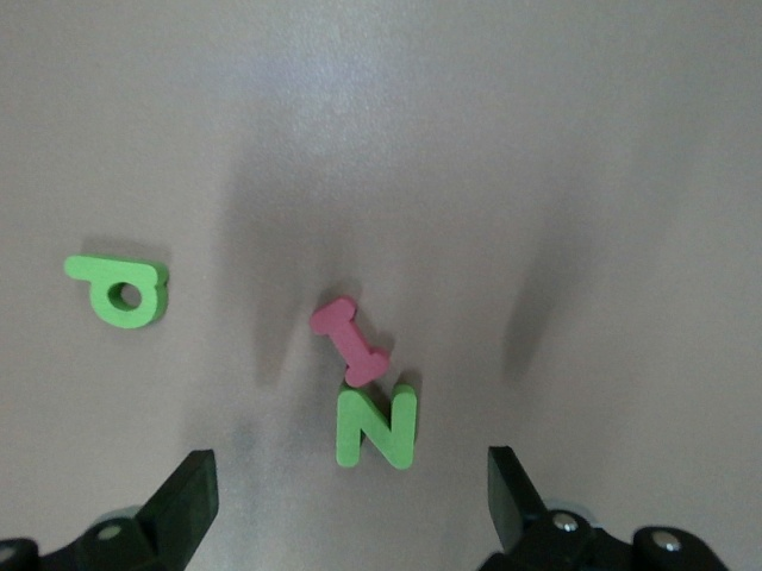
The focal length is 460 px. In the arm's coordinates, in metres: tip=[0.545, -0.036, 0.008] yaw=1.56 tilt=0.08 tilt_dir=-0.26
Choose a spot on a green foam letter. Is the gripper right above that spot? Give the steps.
Green foam letter: at (358, 416)
Spot straight below the gripper: (354, 442)
Error right in the picture ≈ 0.002 m
Error up in the picture ≈ 0.010 m
Picture right, in the arm's axes = (cos(yaw), sin(yaw)) = (cos(1.56), sin(1.56)) = (0.011, 1.000)
Picture up, in the arm's axes = (-sin(yaw), cos(yaw)) = (-1.000, 0.011)
Move = error right × picture right + error up × picture up = 0.002 × (0.011, 1.000) + 0.010 × (-1.000, 0.011) = (-0.010, 0.002) m
New position = tip + move = (0.545, -0.036) + (-0.010, 0.002) = (0.535, -0.034) m
Distance to move = √((-0.010)² + 0.002²) = 0.010 m
Lined up (within 0.02 m)? 0.010 < 0.02, so yes
